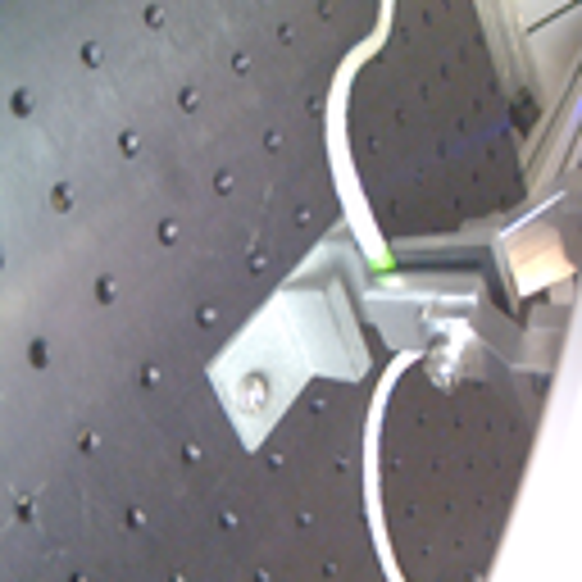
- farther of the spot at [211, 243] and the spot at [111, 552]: the spot at [211, 243]
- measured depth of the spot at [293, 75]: 181 mm
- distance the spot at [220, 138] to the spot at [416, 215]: 107 mm
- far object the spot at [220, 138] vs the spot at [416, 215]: the spot at [416, 215]
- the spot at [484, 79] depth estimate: 272 mm
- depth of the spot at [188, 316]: 155 mm
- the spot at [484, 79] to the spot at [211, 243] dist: 206 mm
